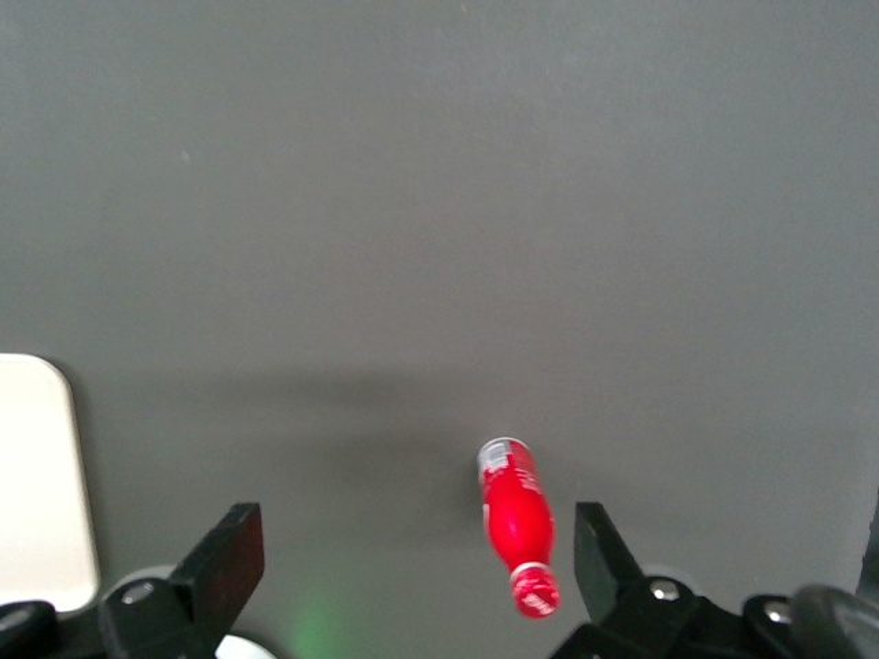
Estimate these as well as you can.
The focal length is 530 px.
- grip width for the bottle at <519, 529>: 49 mm
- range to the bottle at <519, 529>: 388 mm
